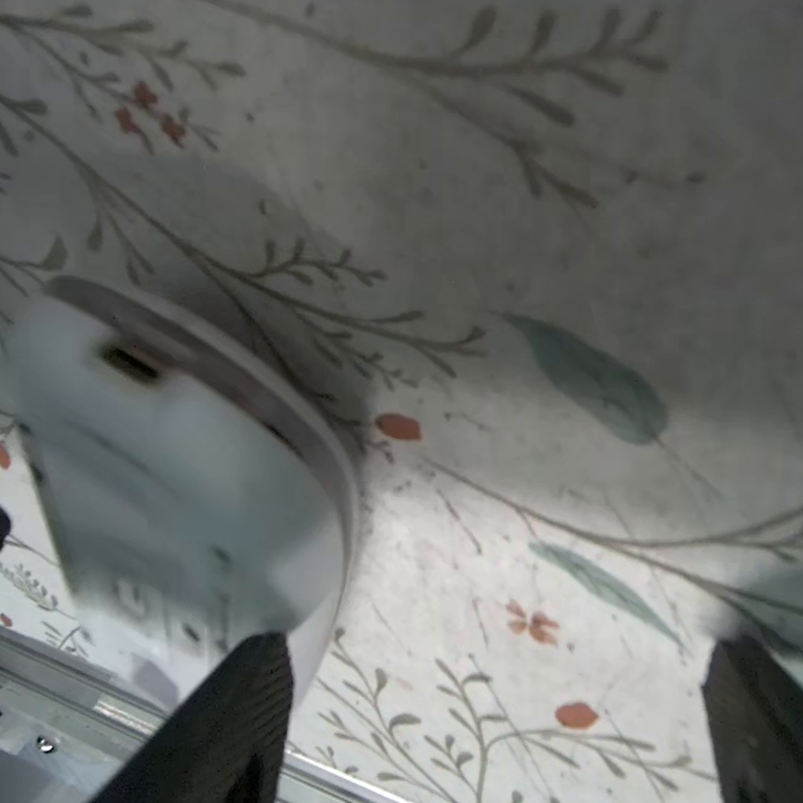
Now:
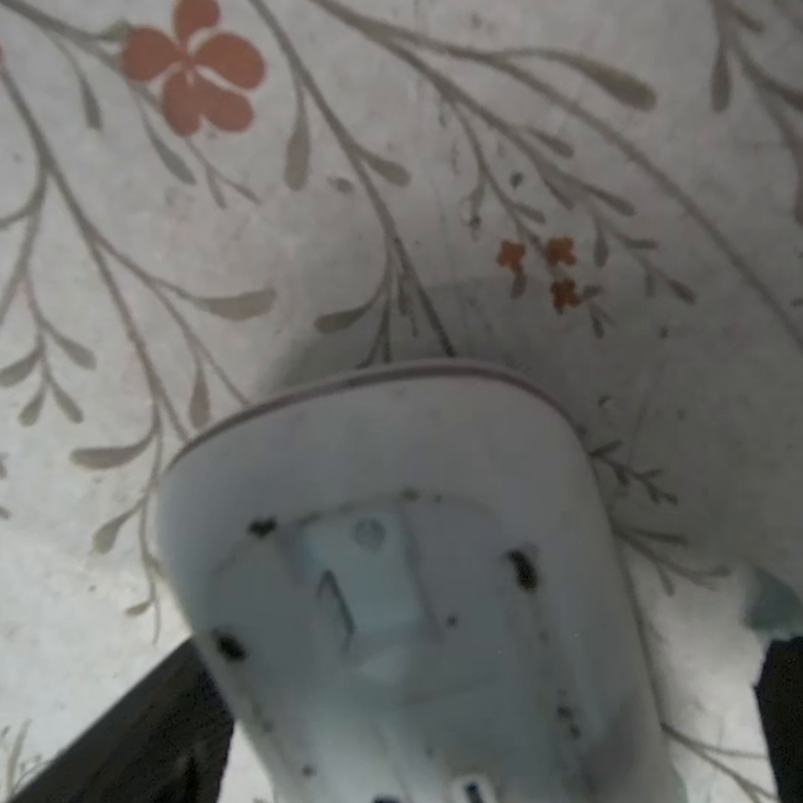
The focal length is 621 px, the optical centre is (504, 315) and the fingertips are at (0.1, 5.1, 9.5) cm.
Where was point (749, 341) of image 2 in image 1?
[307, 79]
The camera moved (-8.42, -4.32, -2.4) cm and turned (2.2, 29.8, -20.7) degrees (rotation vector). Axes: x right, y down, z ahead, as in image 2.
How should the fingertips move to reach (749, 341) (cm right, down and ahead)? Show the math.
In image 1: (307, 79)
Lens distortion: small
With the camera's turn undone = (307, 79) rotated by (-2.2, -29.8, 20.7) degrees = (-3, -108)
Shift in x = -3 − 749 = -752 px
Pixels from centre = -3 − 504 = -507 px
Depth = (focal length × move right − pixels from centre × move ahead) / shift = (621 × (-8.42) − (-507) × (-2.4)) / (-752) = (-5228.82 − 1216.8) / (-752) = -6445.62 / (-752) = 8.6 cm
Right of the camera = (x − centre x) × depth / focal length = (749 − 504) × 8.6 / 621 = 3.4 cm
Down from the camera = (y − centre y) × depth / focal length = (341 − 315) × 8.6 / 621 = 0.4 cm
Offset = (right, down, depth) − fingertips = (3.4, 0.4, 8.6) − (0.1, 5.1, 9.5) = (3.3, -4.7, -0.9) cm
Between the fingers? no
